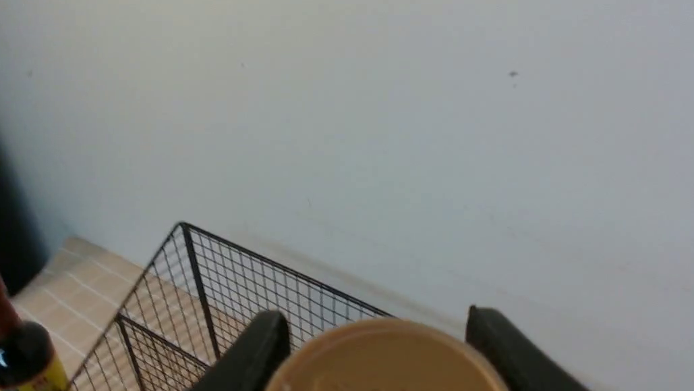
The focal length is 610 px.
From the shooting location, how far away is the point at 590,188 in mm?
416

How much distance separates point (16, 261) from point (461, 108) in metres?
0.97

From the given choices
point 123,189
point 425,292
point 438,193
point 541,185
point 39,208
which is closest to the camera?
point 541,185

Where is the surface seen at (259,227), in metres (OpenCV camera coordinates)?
(-0.093, 0.035, 0.654)

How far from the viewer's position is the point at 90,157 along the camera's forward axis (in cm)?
77.8

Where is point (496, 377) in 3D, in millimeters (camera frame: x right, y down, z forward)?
(21, 25, 85)

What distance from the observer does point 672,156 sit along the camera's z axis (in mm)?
373

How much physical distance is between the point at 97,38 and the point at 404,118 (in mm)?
362

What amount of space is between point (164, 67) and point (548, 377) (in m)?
0.58

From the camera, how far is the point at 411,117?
0.47 m

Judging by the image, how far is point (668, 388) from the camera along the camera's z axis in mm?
458

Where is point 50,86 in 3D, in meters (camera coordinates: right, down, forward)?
(-0.357, -0.132, 0.748)

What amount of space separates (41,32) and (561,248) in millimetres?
604

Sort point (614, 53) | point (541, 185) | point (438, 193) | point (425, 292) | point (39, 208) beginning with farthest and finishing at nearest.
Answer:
point (39, 208), point (425, 292), point (438, 193), point (541, 185), point (614, 53)

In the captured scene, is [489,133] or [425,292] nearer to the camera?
[489,133]

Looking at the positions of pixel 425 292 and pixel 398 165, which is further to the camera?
pixel 425 292

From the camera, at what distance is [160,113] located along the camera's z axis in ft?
2.13

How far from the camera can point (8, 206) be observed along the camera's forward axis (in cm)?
101.0

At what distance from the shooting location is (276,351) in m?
0.10

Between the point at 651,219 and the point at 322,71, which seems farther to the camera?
the point at 322,71

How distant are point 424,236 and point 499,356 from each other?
17.20 inches

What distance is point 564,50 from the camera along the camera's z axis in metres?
0.38
